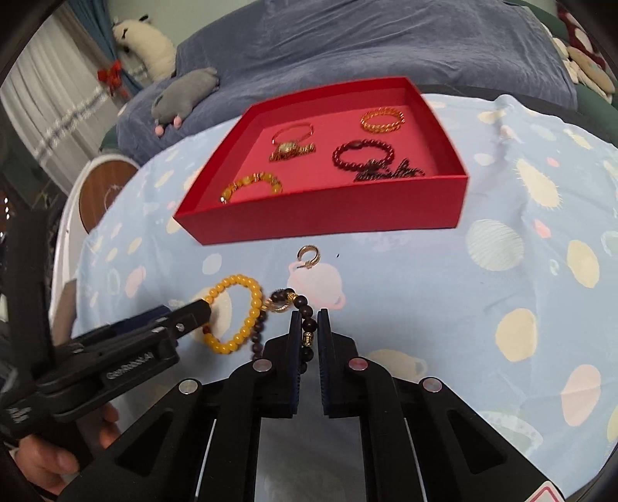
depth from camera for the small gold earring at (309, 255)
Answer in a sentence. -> The small gold earring at (309, 255) appears at a camera distance of 19 cm.
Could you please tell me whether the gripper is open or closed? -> Nearly closed
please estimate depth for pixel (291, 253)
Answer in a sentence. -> Judging by eye, pixel (291, 253) is 19 cm from the camera.
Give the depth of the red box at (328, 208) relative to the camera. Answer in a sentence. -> From the viewpoint of this photo, the red box at (328, 208) is 16 cm away.
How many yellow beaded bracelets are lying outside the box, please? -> Just one
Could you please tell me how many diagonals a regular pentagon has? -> Five diagonals
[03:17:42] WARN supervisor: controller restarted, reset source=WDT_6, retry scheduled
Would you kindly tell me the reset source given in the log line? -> WDT_6
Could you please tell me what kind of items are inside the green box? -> The box is actually red, and it holds bracelets and other jewelry.
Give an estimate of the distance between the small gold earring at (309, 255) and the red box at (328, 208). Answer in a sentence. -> From the small gold earring at (309, 255) to the red box at (328, 208) it is 4 cm.
